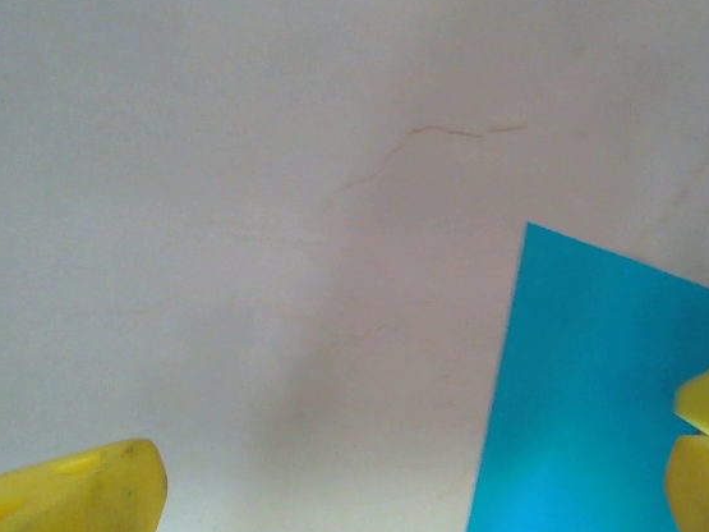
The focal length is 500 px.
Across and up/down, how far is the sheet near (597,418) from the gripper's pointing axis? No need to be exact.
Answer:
4 inches right / 5 inches down
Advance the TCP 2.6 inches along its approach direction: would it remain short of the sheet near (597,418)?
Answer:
yes
